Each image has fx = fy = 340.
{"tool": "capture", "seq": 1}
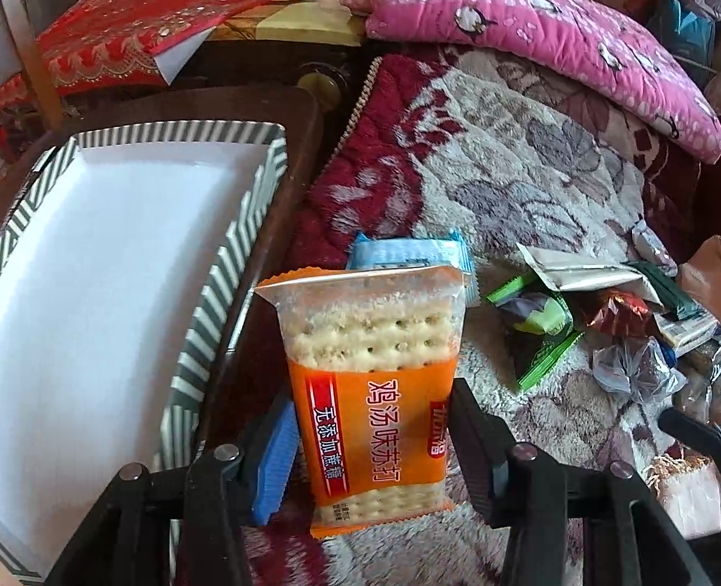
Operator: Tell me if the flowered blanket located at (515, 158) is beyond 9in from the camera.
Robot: Yes.
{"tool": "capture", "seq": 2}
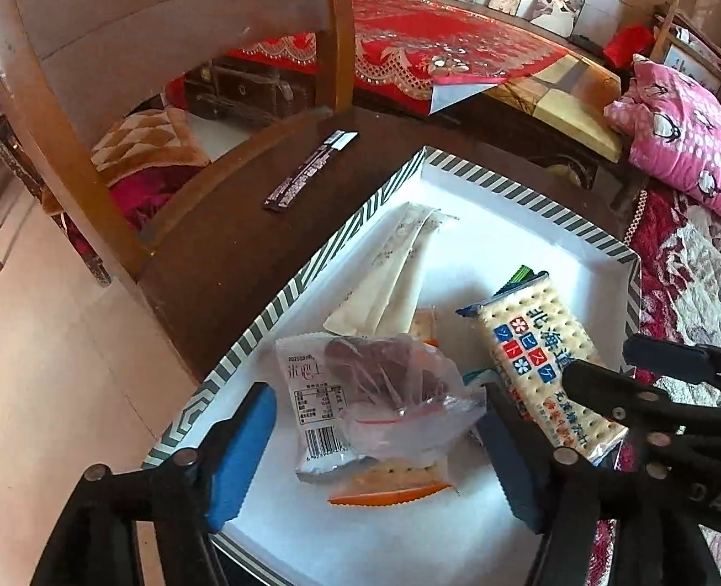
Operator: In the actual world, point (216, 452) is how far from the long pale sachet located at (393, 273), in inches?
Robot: Just about 6.2in.
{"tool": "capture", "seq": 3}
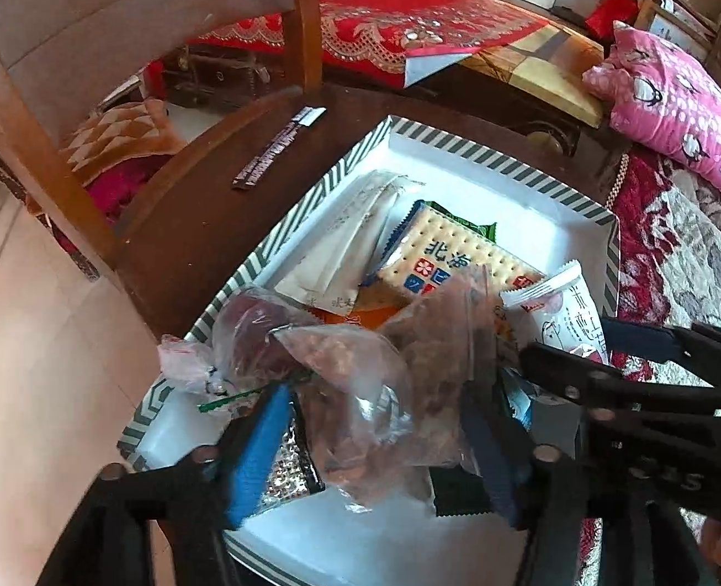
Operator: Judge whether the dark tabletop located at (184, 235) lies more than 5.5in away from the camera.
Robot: Yes.
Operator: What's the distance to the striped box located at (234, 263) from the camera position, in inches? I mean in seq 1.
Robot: Looks like 6.8in.
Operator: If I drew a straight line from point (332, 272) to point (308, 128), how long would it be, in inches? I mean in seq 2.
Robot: Looks like 8.9in.
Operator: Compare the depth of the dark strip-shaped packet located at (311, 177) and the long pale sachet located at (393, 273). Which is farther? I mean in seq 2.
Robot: The dark strip-shaped packet is further.
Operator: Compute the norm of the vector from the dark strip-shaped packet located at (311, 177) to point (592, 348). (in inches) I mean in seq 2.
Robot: Looks like 10.7in.
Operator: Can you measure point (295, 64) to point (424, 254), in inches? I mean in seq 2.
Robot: I'd say 27.9in.
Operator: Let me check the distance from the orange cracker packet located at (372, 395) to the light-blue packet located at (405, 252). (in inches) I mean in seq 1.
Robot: It comes to 4.2in.
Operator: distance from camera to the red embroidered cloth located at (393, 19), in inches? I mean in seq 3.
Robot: Approximately 20.1in.
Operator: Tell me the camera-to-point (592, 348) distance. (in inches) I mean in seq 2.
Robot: I'd estimate 6.3in.
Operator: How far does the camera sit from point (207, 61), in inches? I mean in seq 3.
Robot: It's about 32.3in away.
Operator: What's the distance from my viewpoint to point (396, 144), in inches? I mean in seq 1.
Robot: Depth: 11.5in.
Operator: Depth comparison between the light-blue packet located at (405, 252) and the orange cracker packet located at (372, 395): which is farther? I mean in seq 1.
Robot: The light-blue packet is further away.
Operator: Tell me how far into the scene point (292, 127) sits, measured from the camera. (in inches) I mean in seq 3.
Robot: Maybe 12.4in.
